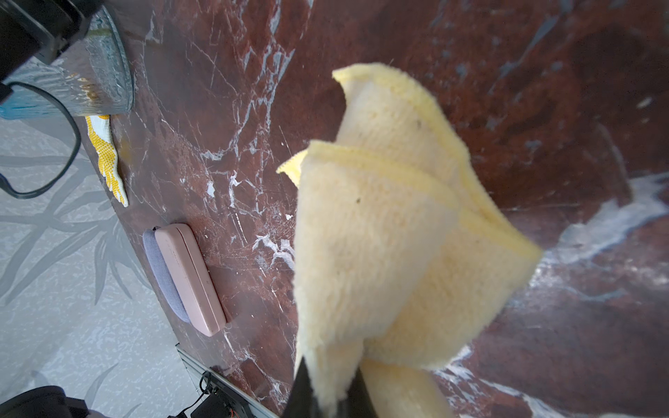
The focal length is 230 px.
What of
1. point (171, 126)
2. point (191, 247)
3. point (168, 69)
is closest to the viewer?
point (168, 69)

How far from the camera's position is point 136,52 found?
26.0 cm

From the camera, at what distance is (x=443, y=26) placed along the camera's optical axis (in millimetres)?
96

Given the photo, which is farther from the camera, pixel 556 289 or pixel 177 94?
pixel 177 94

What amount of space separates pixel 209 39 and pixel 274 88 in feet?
0.246

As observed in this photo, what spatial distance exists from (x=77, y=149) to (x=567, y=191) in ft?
2.933

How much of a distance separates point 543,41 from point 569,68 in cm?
1.2

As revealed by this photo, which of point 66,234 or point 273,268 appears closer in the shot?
point 273,268

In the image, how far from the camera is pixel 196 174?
0.268m

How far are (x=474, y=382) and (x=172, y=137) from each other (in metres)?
0.348

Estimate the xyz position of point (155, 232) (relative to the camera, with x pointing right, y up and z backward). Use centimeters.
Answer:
(-24.9, -3.0, -34.2)

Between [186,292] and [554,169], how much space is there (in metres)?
0.410

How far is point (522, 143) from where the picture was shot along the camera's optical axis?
0.306ft

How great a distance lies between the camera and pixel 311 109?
0.482 ft

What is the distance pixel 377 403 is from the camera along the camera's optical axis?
7.2 centimetres

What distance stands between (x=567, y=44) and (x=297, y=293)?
0.385 feet

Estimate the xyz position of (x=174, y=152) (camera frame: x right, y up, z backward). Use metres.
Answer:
(-0.184, 0.064, -0.284)

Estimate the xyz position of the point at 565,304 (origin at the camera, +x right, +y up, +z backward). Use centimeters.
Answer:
(10.4, -3.8, -10.2)

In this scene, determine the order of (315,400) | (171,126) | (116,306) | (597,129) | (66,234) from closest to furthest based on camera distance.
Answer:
1. (315,400)
2. (597,129)
3. (171,126)
4. (66,234)
5. (116,306)

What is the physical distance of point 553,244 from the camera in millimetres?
98

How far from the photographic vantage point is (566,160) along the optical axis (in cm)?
8.7

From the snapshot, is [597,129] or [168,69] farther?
[168,69]

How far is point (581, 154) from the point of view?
0.085 meters
